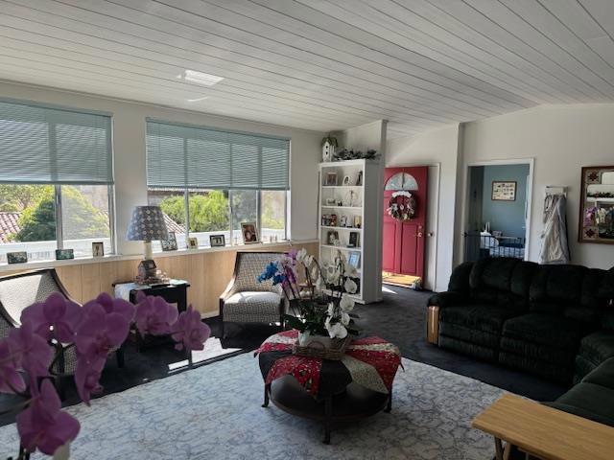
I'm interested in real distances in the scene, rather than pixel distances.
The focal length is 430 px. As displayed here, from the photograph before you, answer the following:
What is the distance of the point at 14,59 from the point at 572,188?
5.96m

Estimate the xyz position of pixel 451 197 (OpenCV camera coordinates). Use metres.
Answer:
(2.19, -0.49, 6.50)

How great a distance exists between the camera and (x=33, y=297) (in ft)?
11.6

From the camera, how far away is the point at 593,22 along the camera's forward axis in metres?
2.66

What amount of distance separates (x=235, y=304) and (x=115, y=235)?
1442mm

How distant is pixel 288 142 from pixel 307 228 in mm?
1291

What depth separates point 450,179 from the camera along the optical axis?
21.3ft

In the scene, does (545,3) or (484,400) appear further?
(484,400)

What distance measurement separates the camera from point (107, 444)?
2605 mm

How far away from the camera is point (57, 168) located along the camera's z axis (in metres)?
3.98

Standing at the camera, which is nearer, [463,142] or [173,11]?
[173,11]

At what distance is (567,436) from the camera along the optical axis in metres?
1.79

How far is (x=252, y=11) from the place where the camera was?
2.67 metres

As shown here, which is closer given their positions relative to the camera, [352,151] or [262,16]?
[262,16]

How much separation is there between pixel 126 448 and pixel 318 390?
119 centimetres

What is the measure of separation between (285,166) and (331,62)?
8.02 feet

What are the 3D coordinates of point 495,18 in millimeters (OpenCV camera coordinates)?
(1195, -1340, 2717)

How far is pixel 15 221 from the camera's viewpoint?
3.89 m

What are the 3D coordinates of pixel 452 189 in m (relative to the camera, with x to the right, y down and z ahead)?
(2.20, -0.62, 6.48)

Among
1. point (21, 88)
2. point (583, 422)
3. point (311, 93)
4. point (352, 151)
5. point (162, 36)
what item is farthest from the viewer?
point (352, 151)

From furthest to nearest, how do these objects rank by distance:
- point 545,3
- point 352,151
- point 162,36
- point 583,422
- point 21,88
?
point 352,151 > point 21,88 > point 162,36 > point 545,3 > point 583,422

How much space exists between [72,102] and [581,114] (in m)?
5.73

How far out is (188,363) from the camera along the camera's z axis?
3818 mm
